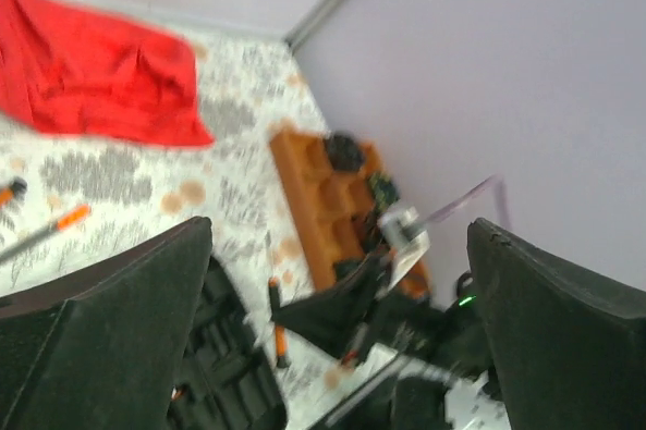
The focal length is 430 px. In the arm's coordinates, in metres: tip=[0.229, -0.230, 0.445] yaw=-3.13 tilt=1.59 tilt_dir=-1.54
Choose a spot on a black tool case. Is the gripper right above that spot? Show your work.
Black tool case: pixel (228, 391)
Going straight down, the gripper lands at: (28, 422)
Offset right in the picture ≈ 0.183 m
Offset up in the picture ≈ 0.052 m
Picture right, in the arm's axes = (cos(yaw), sin(yaw)) = (cos(-3.13), sin(-3.13)) = (-1.000, -0.012)
Picture up, in the arm's axes = (-sin(yaw), cos(yaw)) = (0.012, -1.000)
Move = offset right · picture right + offset up · picture up = 0.183 · (-1.000, -0.012) + 0.052 · (0.012, -1.000) = (-0.182, -0.054) m
Target = tip + move = (0.229, -0.230) + (-0.182, -0.054) = (0.047, -0.284) m
Length of the move = √((-0.182)² + (-0.054)²) = 0.190 m
Lined up (within 0.02 m)? 0.190 ≥ 0.02, so no
